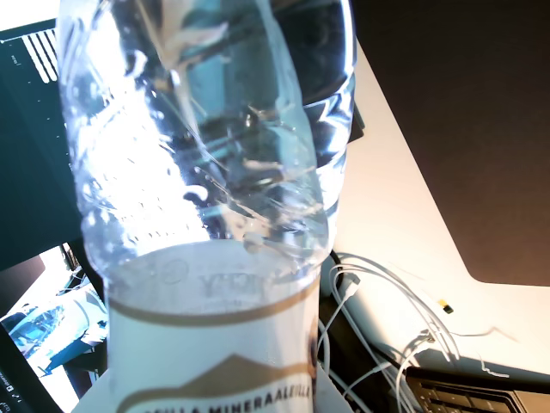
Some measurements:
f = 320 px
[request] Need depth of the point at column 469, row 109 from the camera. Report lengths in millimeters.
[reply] I'd estimate 194 millimeters.
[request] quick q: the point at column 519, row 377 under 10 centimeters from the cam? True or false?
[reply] false
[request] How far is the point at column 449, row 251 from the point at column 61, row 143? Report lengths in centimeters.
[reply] Roughly 29.9 centimeters in a straight line.
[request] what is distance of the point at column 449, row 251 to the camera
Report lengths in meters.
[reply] Close to 0.261 meters.
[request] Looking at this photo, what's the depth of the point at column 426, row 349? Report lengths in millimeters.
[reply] Around 343 millimeters.
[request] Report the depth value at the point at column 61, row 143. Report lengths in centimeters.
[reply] It's about 22.2 centimeters away.
